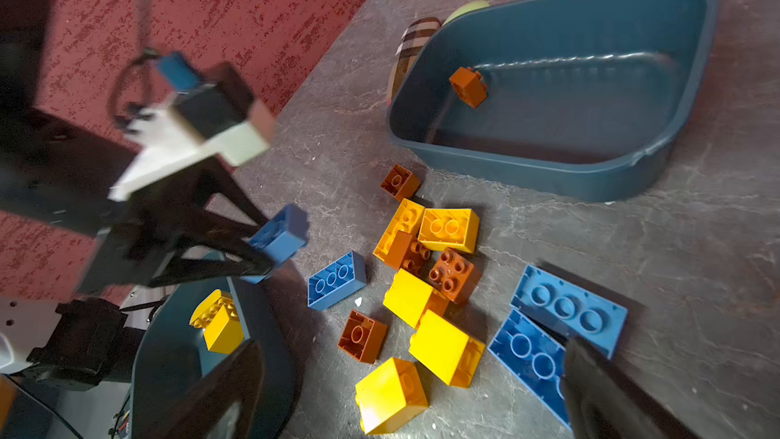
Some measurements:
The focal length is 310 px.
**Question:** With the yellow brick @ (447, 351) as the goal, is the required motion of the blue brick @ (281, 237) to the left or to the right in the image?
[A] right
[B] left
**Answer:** [A]

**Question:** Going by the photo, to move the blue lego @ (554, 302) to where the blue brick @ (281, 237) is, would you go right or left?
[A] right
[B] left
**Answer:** [B]

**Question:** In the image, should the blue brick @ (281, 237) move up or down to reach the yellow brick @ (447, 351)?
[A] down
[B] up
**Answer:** [A]

